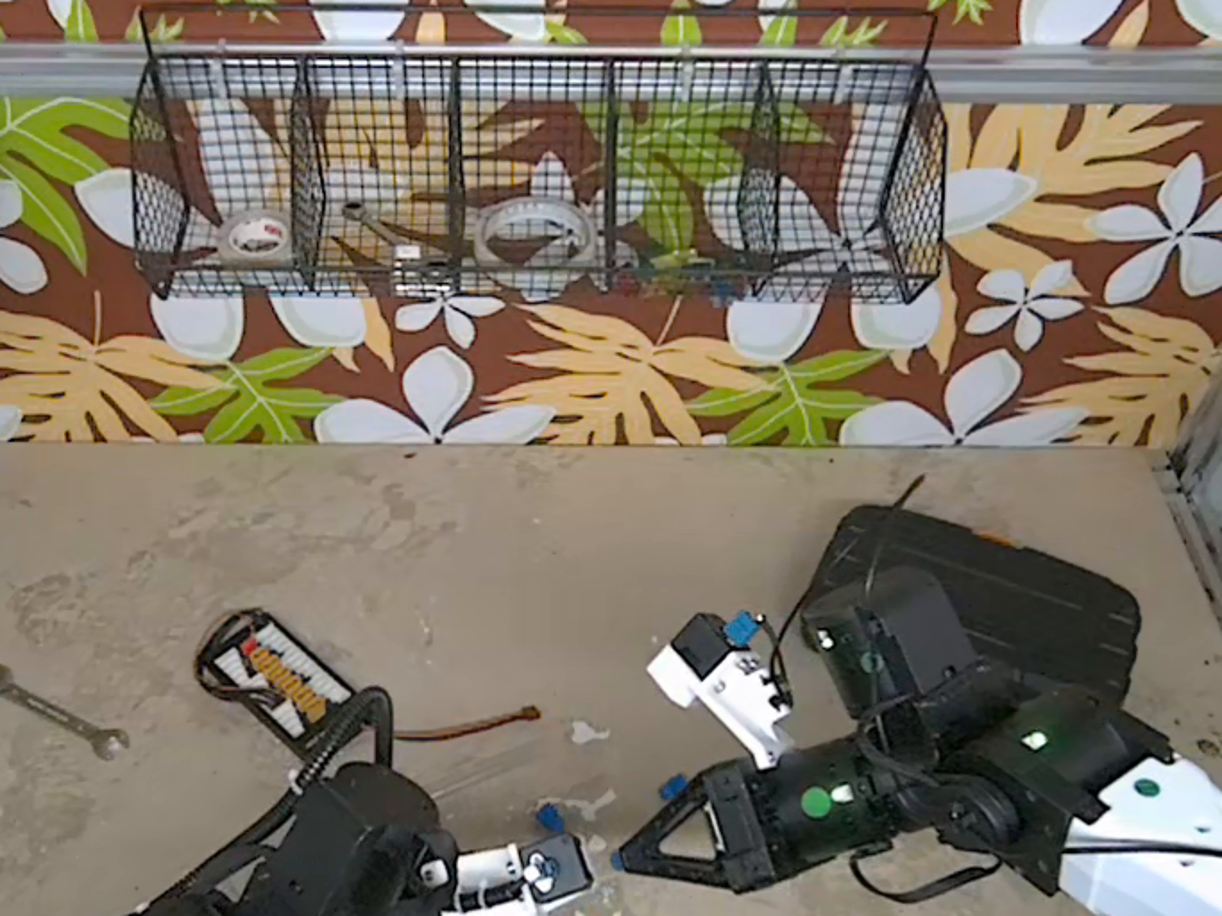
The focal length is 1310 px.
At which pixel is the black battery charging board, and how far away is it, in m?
(249, 653), 1.062 m
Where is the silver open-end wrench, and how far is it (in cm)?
(108, 741), 102.9 cm
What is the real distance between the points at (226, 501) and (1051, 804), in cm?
83.3
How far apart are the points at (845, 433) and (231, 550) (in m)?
0.591
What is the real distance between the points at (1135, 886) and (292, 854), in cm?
36.5
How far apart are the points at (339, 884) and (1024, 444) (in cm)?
91.8
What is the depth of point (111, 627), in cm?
110.8
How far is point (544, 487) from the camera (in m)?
1.214
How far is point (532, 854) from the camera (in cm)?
68.7
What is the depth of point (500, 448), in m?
1.242
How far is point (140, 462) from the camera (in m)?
1.243
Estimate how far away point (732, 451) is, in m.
1.256
